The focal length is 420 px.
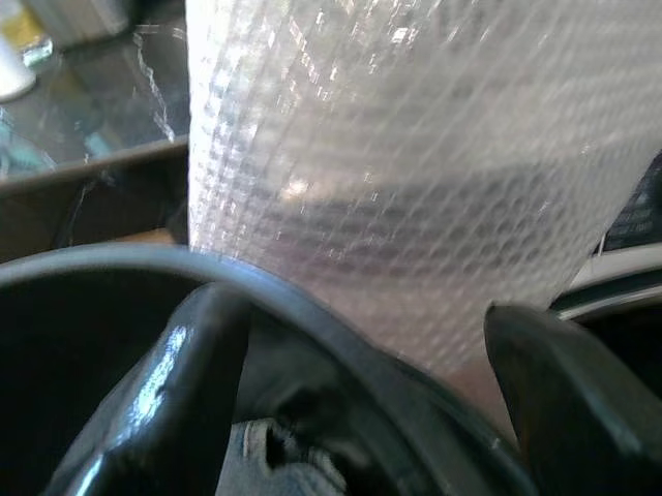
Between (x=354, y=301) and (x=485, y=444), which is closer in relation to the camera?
(x=485, y=444)

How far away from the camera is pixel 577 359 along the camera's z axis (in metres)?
0.070

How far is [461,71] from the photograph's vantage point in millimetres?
133

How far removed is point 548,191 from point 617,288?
0.218 m

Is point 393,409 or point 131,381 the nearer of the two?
point 131,381

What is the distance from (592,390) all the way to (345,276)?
0.120m

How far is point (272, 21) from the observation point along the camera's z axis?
0.129 m

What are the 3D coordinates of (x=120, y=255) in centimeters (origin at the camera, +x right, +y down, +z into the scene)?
(-6.9, 0.3, 13.6)

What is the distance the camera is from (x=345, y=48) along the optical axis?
0.434 feet

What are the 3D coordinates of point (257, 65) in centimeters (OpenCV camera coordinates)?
(-2.5, -5.9, 13.7)

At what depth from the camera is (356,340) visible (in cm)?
10.6

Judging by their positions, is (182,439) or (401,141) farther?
(401,141)

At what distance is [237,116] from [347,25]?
48 mm

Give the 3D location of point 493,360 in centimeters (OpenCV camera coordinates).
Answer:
(3.8, 2.7, 10.1)

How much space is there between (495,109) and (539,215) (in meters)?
0.052

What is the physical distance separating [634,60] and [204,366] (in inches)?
6.80

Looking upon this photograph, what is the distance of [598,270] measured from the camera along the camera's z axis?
30.9 cm

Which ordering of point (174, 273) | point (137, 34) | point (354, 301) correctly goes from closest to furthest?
point (174, 273), point (354, 301), point (137, 34)

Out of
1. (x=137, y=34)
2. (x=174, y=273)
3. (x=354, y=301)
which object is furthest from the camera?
(x=137, y=34)

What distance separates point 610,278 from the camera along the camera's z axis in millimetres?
316

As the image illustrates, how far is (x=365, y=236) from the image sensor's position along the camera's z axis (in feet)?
0.545

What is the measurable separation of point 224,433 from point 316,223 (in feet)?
0.332

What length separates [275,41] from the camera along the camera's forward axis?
0.435 ft
